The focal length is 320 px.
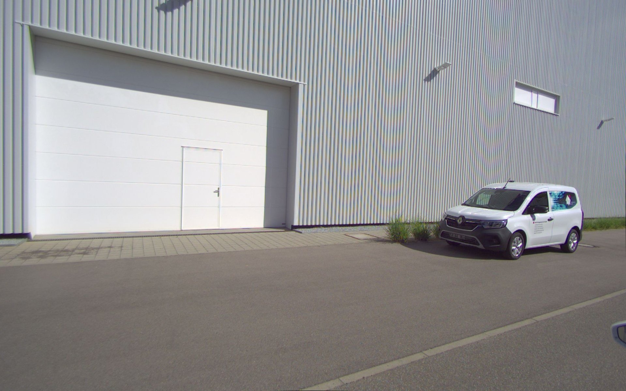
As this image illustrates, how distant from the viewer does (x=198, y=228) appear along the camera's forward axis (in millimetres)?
9201

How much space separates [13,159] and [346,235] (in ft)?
25.8

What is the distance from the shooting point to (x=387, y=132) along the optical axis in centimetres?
1166

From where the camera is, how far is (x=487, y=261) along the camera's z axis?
6.91m

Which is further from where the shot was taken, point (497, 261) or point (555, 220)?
point (555, 220)

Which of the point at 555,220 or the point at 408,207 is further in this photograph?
the point at 408,207

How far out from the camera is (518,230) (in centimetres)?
774

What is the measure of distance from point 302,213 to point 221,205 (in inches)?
97.3

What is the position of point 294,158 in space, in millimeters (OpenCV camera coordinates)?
(-655, -1158, 9871)

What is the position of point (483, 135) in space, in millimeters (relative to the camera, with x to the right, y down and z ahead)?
(7572, -2691, 14488)

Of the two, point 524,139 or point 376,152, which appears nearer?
point 376,152

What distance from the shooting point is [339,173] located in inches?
423

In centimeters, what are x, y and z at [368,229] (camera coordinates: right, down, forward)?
(175, 99, 1054)

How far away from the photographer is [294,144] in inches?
390

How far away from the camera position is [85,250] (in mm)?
6234

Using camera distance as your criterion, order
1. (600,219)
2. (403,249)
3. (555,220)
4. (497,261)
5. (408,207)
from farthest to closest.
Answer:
(600,219) → (408,207) → (555,220) → (403,249) → (497,261)

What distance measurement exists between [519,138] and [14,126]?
18832 mm

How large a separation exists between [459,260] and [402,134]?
6166 mm

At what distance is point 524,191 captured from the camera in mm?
8104

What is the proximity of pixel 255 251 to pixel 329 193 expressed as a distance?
166 inches

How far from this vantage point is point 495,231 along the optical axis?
284 inches

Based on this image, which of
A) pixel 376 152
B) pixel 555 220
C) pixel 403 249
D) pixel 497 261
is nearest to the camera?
pixel 497 261

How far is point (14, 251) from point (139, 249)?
6.71ft
